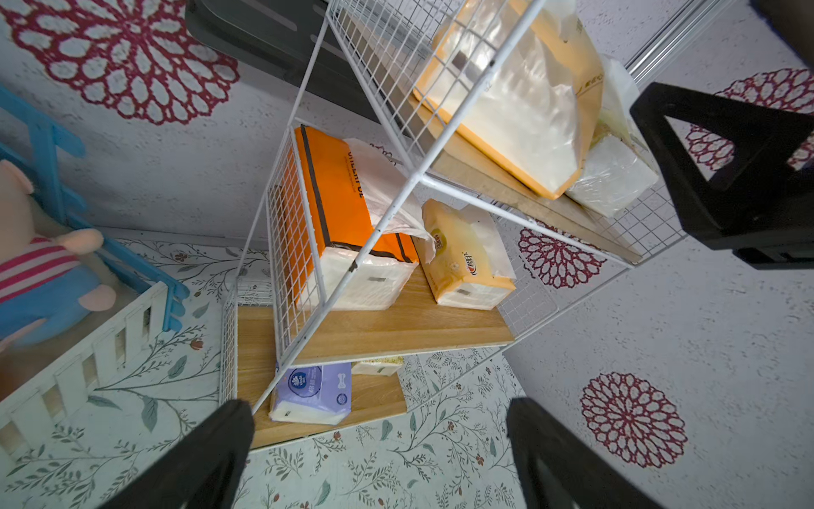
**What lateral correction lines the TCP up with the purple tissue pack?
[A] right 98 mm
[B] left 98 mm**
B

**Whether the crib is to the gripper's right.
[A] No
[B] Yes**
A

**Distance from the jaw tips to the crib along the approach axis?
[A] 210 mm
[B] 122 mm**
B

